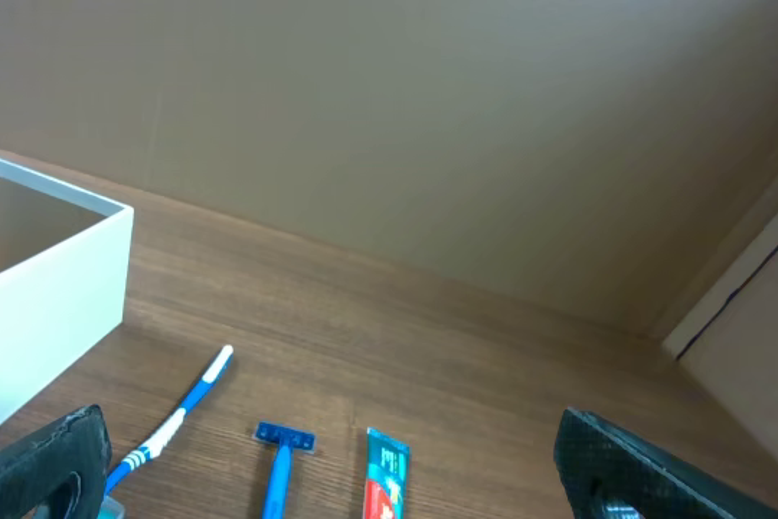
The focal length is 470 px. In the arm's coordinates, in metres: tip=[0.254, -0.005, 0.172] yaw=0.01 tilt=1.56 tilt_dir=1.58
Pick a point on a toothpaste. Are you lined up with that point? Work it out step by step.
Toothpaste: pixel (383, 483)
Spot straight below the gripper: below the picture
Error right in the picture ~ 0.079 m
Error up in the picture ~ 0.137 m
Picture right, in the arm's axes = (cos(yaw), sin(yaw)) = (cos(0.01), sin(0.01)) = (1.000, 0.010)
Picture up, in the arm's axes = (-sin(yaw), cos(yaw)) = (-0.010, 1.000)
Move = error right * picture right + error up * picture up = 0.079 * (1.000, 0.010) + 0.137 * (-0.010, 1.000) = (0.078, 0.138) m
New position = tip + move = (0.254, -0.005) + (0.078, 0.138) = (0.332, 0.133) m
Length of the move = sqrt(0.078**2 + 0.138**2) = 0.159 m
Lined up (within 0.02 m)? 0.159 >= 0.02, so no
